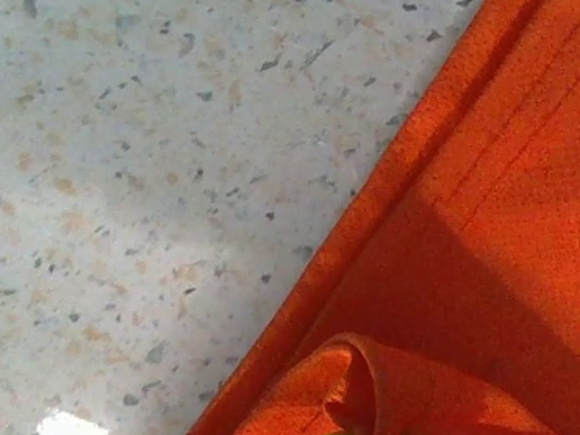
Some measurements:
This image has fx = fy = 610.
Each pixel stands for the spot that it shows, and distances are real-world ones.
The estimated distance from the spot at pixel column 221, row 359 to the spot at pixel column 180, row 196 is 1.4 in.
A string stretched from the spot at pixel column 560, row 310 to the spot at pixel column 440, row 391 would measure 1.5 in.
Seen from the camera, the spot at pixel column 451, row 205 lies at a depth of 4.7 in.
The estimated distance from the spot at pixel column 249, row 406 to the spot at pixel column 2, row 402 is 2.1 in.
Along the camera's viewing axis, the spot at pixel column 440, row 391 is 4.0 in out.
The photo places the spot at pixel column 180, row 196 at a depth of 4.9 in.
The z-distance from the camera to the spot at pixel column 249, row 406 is 4.9 in.
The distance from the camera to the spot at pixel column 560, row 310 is 4.8 in.
